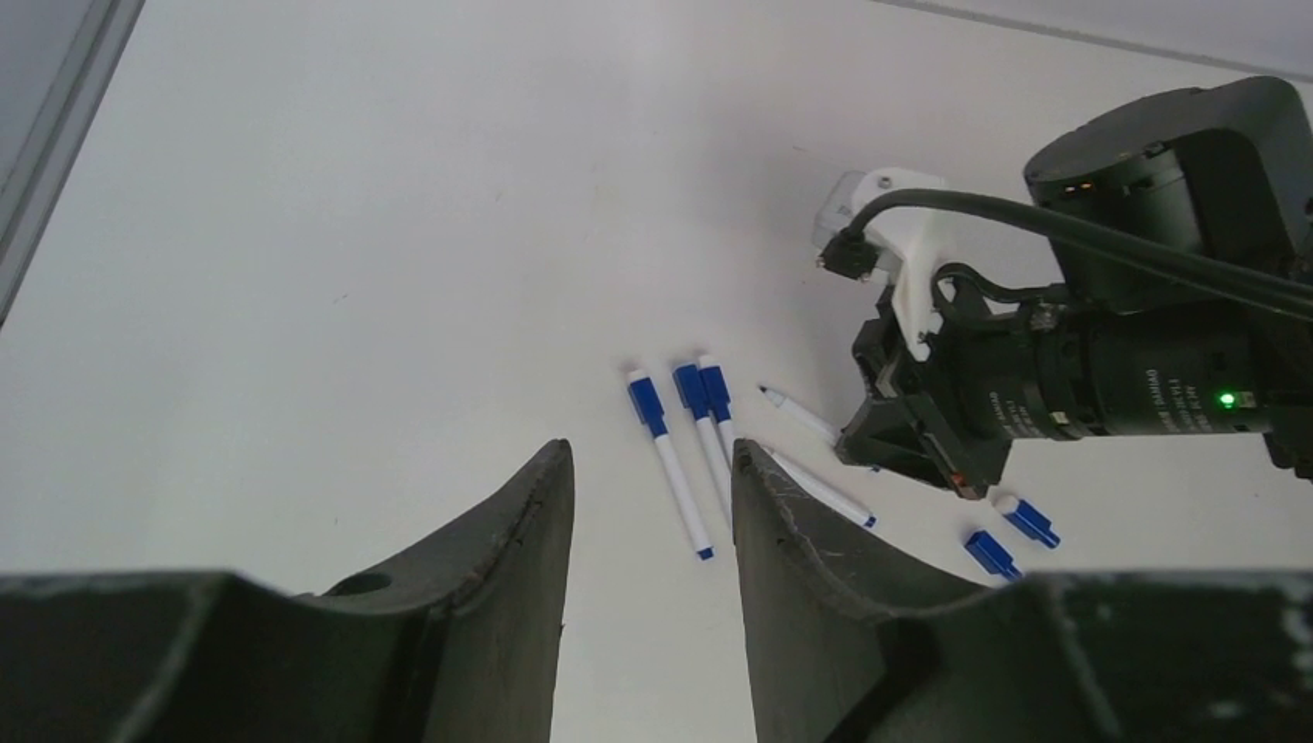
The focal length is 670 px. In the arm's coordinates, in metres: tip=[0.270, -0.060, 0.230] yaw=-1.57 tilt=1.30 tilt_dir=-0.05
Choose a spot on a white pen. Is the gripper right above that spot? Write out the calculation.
White pen: pixel (649, 409)
Going straight down, the gripper lands at: (578, 575)
Error right in the image ≈ 0.035 m
Error up in the image ≈ 0.091 m
Image right, in the arm's axes = (cos(yaw), sin(yaw)) = (cos(-1.57), sin(-1.57)) = (0.001, -1.000)
Image up, in the arm's axes = (-sin(yaw), cos(yaw)) = (1.000, 0.001)
Move = error right · image right + error up · image up = 0.035 · (0.001, -1.000) + 0.091 · (1.000, 0.001) = (0.091, -0.035) m
Target = tip + move = (0.270, -0.060) + (0.091, -0.035) = (0.361, -0.095) m
Length of the move = √(0.091² + (-0.035)²) = 0.097 m
Lined up (within 0.02 m)? 0.097 ≥ 0.02, so no
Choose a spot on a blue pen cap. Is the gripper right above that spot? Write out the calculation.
Blue pen cap: pixel (691, 387)
Going straight down, the gripper lands at: (578, 575)
Error right in the image ≈ 0.060 m
Error up in the image ≈ 0.106 m
Image right, in the arm's axes = (cos(yaw), sin(yaw)) = (cos(-1.57), sin(-1.57)) = (0.001, -1.000)
Image up, in the arm's axes = (-sin(yaw), cos(yaw)) = (1.000, 0.001)
Move = error right · image right + error up · image up = 0.060 · (0.001, -1.000) + 0.106 · (1.000, 0.001) = (0.106, -0.060) m
Target = tip + move = (0.270, -0.060) + (0.106, -0.060) = (0.376, -0.120) m
Length of the move = √(0.106² + (-0.060)²) = 0.122 m
Lined up (within 0.02 m)? 0.122 ≥ 0.02, so no
